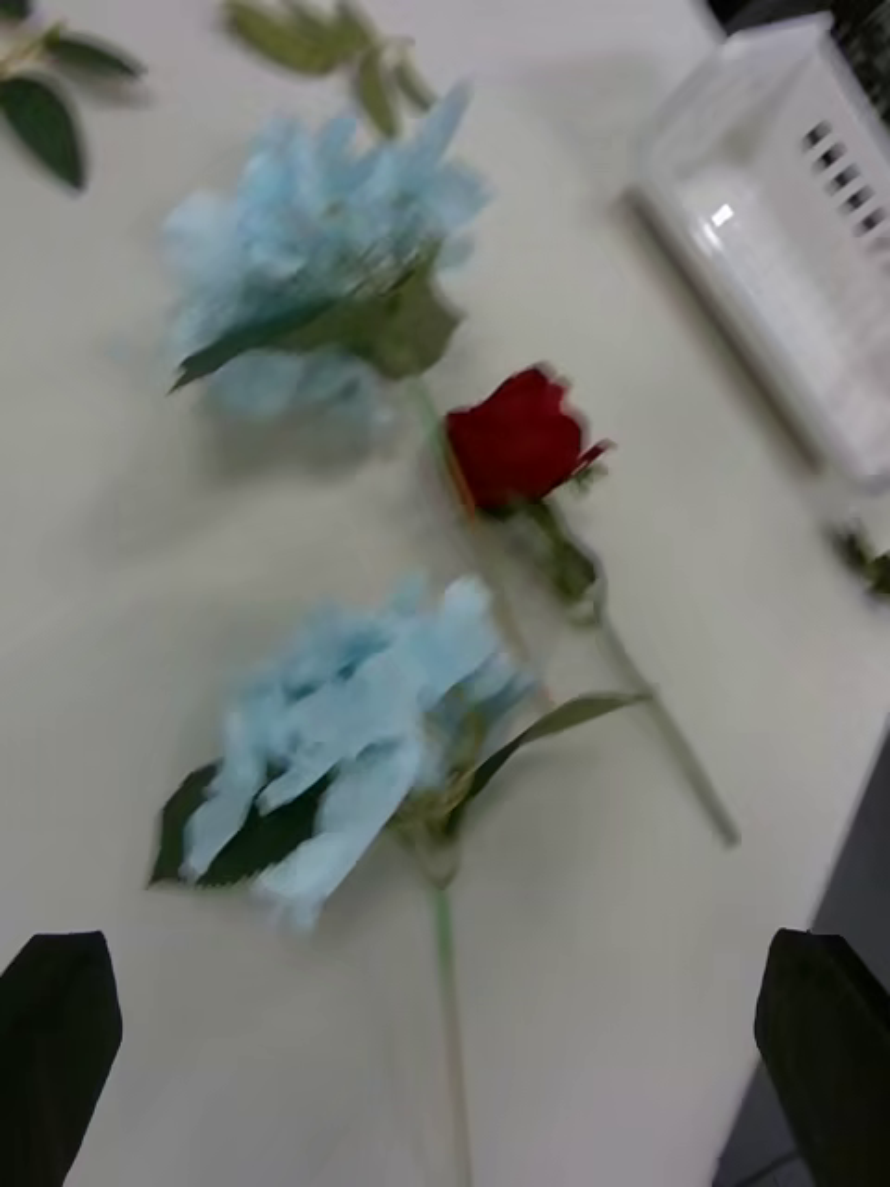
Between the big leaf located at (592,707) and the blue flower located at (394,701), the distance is 7.4 inches.
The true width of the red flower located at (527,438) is 2.6 inches.
